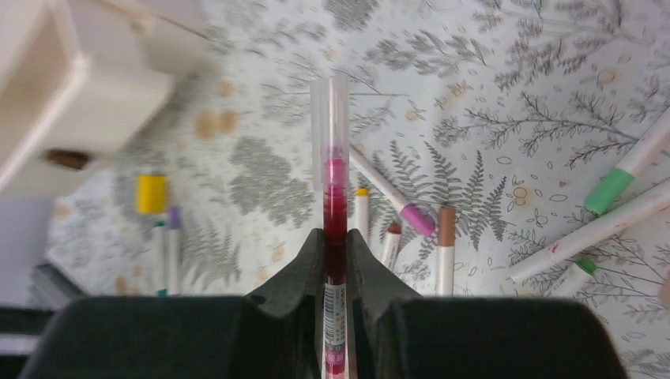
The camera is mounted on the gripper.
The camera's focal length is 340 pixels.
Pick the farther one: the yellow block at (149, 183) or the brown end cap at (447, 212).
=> the yellow block
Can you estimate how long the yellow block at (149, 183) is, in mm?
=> 49 mm
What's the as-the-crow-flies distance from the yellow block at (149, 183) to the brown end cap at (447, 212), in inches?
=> 14.9 in
